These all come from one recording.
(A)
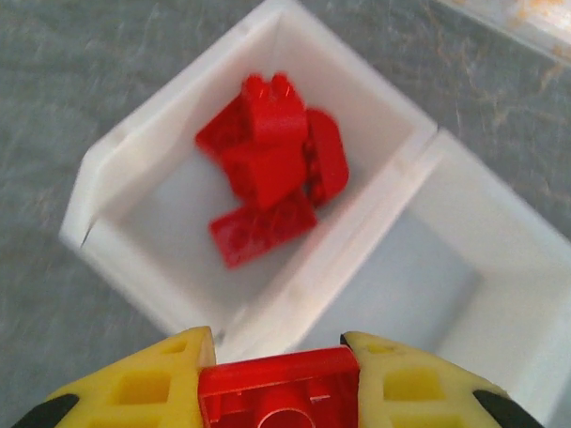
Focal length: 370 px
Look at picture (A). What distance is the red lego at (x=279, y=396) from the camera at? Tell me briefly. Its depth is about 70 mm.
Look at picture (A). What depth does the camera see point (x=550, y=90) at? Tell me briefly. The camera is 333 mm from point (x=550, y=90).
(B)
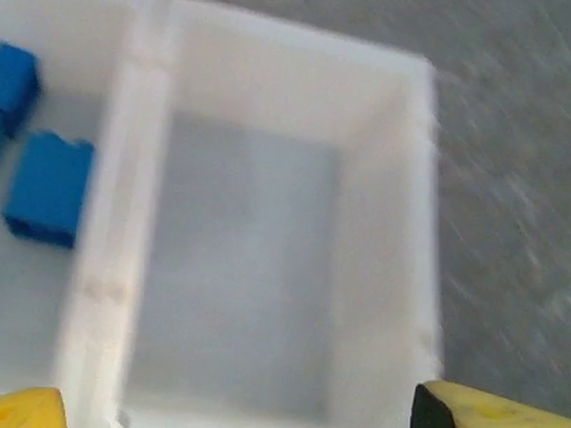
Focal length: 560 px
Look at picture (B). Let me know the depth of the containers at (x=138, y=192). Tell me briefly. Around 189 mm.
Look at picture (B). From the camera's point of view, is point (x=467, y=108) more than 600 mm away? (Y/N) N
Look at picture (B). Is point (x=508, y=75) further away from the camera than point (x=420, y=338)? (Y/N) Y
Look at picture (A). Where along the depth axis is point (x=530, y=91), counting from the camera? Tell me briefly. That's 328 mm.
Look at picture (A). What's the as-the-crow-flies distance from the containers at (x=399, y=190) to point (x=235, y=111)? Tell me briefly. Around 117 mm, point to point.
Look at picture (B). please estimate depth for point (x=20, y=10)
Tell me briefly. It's about 219 mm away.
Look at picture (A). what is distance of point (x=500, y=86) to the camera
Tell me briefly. It's about 322 mm away.
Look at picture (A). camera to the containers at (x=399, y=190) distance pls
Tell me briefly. Around 193 mm.
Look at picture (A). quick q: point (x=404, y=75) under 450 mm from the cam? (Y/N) Y
